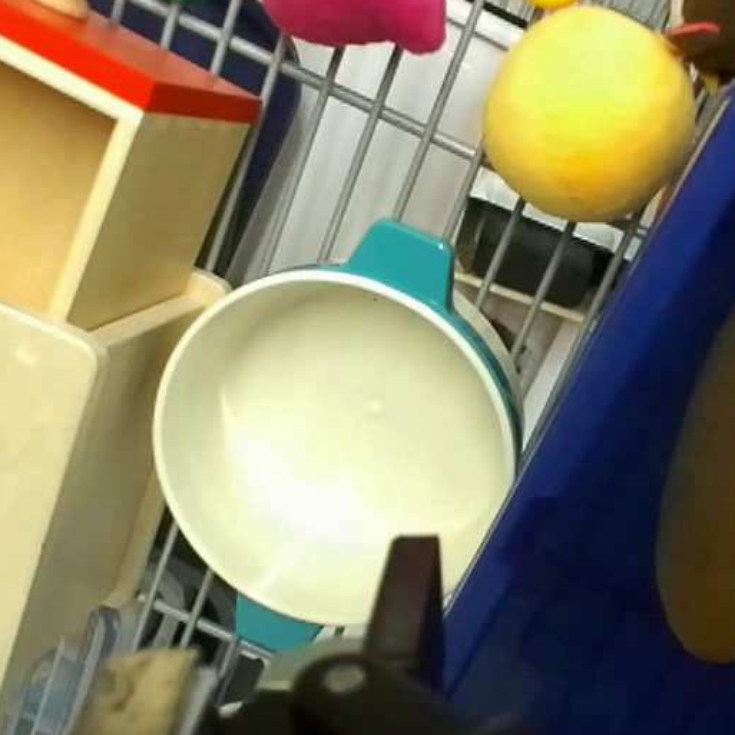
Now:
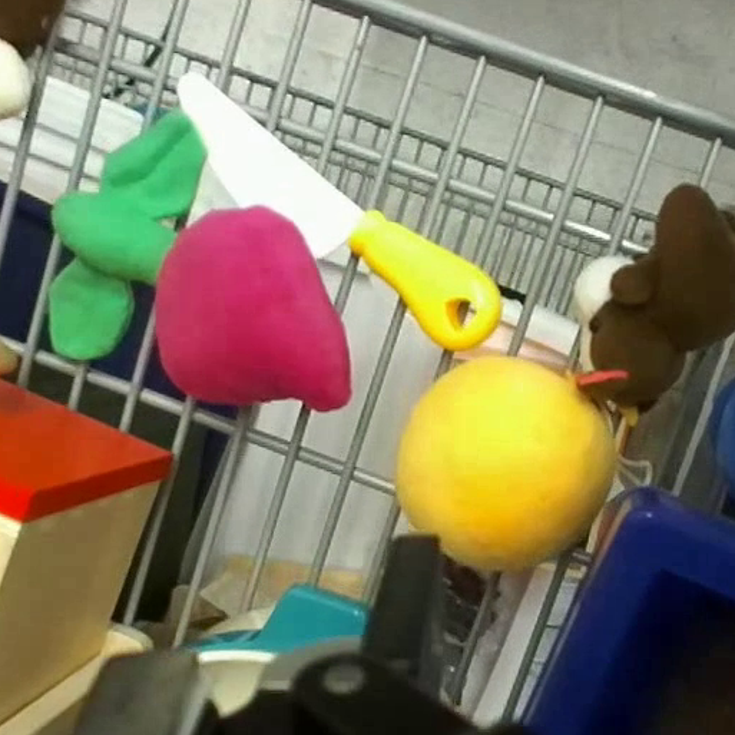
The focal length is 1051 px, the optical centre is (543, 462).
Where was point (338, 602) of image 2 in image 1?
[422, 235]
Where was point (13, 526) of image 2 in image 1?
[135, 113]
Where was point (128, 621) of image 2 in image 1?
[209, 268]
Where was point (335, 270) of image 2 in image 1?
out of view
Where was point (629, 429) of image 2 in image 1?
[711, 90]
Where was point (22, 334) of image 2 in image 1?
out of view
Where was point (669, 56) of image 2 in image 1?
out of view
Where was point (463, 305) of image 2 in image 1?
out of view
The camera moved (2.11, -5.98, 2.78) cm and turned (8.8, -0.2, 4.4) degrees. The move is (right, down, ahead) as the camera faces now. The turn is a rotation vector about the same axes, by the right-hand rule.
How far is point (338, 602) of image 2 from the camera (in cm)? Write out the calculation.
In image 1: (422, 235)
Lens distortion: small
With the camera's turn undone = (422, 235) rotated by (-8.8, 0.2, -4.4) degrees = (418, 409)
Shift in y = 409 − 602 = -193 px
Pixels from centre = 409 − 462 = -53 px
Depth = (focal length × move down − pixels from centre × move ahead) / shift = (1051 × (-5.98) − (-53) × 2.78) / (-193) = (-6284.98 − (-147.34)) / (-193) = -6137.64 / (-193) = 31.8 cm
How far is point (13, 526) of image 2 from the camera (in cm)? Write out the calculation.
In image 1: (135, 113)
Lens distortion: small
With the camera's turn undone = (135, 113) rotated by (-8.8, 0.2, -4.4) degrees = (135, 315)
Shift in y = 315 − 526 = -211 px
Pixels from centre = 315 − 462 = -147 px
Depth = (focal length × move down − pixels from centre × move ahead) / shift = (1051 × (-5.98) − (-147) × 2.78) / (-211) = (-6284.98 − (-408.66)) / (-211) = -5876.32 / (-211) = 27.8 cm
